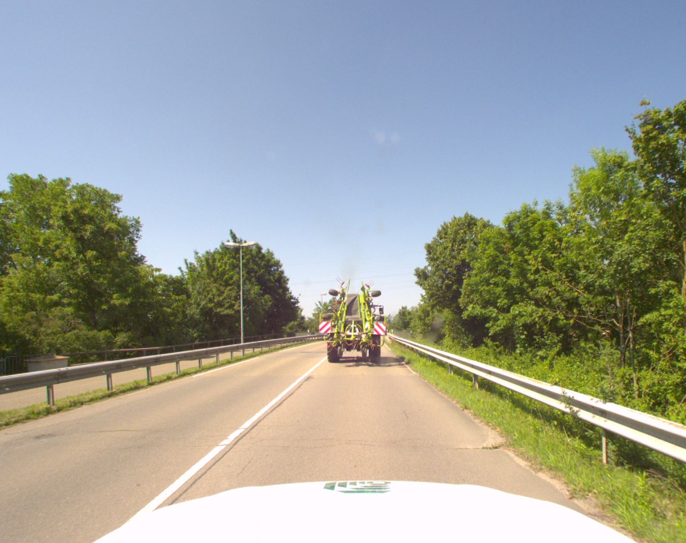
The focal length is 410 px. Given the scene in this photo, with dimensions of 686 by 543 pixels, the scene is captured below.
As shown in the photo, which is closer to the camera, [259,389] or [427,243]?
[259,389]

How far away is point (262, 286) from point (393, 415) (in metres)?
39.8

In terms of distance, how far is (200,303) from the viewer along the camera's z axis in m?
30.6

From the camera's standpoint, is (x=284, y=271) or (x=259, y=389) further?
(x=284, y=271)

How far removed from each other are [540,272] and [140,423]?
13683 mm

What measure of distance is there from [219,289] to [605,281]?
30535 mm

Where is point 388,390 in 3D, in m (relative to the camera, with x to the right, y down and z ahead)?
(1.08, 2.83, 9.64)

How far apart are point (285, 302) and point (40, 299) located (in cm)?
2984

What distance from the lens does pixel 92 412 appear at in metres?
7.50

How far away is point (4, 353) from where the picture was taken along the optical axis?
16.9 metres

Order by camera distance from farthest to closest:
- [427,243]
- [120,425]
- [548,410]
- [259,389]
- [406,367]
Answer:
[427,243] → [406,367] → [259,389] → [120,425] → [548,410]

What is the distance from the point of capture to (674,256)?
9.83 m

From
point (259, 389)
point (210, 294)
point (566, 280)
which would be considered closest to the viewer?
point (259, 389)

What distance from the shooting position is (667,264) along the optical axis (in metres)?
10.5

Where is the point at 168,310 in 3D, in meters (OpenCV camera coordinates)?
(-11.37, 2.57, 27.02)

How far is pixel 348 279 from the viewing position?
16502mm

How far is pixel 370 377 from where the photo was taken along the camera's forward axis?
1204cm

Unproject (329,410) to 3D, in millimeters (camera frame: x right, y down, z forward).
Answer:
(-243, 2534, 7363)

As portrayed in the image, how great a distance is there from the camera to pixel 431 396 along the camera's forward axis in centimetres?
883

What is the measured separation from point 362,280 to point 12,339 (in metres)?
14.6

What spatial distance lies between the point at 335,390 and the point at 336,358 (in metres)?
7.41

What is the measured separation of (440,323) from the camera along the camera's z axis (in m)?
36.1
